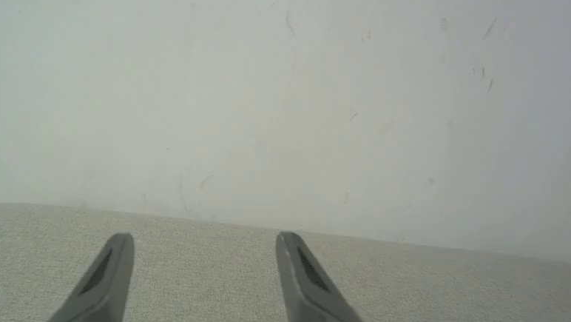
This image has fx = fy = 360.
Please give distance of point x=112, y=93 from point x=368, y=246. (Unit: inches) 15.1 in
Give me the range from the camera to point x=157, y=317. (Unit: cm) 25.2 cm
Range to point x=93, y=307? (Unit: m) 0.069 m
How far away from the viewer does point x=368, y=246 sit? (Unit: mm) 442 mm
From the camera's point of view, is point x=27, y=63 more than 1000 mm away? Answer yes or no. no
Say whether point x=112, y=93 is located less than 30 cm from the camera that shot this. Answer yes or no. no
